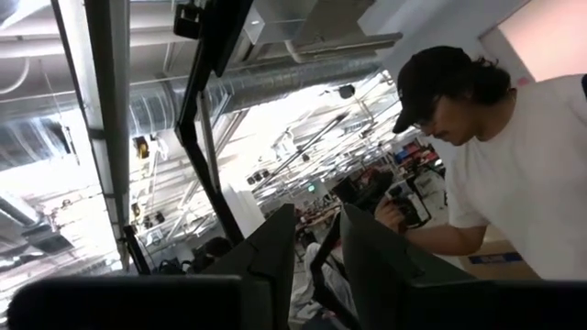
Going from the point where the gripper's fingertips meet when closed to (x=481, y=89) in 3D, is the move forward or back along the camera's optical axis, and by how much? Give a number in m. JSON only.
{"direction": "forward", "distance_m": 0.539}

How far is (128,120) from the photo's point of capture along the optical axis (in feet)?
5.308

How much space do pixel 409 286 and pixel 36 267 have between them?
20.319ft

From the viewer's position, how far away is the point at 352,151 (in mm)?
5501

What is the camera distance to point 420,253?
7.0 centimetres

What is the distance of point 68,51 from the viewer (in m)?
1.045

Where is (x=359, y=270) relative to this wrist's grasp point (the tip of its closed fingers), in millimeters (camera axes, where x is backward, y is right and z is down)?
(24, 8, 11)

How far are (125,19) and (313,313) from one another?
2.569 m

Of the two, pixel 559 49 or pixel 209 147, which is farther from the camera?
pixel 559 49

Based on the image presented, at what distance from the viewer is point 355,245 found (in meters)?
0.088

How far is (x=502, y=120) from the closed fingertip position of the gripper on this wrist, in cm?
72.0

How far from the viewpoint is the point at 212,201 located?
85.5cm

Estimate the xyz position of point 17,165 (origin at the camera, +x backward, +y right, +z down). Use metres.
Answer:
(-2.152, -2.032, -0.015)

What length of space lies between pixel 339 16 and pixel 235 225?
2871mm

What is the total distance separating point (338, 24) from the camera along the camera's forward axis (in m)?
3.147

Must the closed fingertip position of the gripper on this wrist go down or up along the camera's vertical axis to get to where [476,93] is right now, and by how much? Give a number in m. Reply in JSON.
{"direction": "up", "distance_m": 0.184}

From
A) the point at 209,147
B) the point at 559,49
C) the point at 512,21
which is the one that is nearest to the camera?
the point at 209,147

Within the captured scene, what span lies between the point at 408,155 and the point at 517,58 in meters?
2.724

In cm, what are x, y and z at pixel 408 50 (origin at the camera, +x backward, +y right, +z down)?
(-350.9, 134.2, -138.7)

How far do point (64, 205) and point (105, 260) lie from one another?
1540mm

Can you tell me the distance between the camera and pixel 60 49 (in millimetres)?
1711

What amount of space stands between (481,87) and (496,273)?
2865 mm

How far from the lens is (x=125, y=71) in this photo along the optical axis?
124.1 cm

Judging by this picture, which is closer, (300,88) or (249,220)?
(300,88)

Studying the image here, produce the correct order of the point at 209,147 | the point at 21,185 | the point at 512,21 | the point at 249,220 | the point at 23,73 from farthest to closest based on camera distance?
the point at 249,220 → the point at 21,185 → the point at 512,21 → the point at 23,73 → the point at 209,147

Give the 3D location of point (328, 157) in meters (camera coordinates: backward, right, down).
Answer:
(-5.537, 0.616, -0.192)
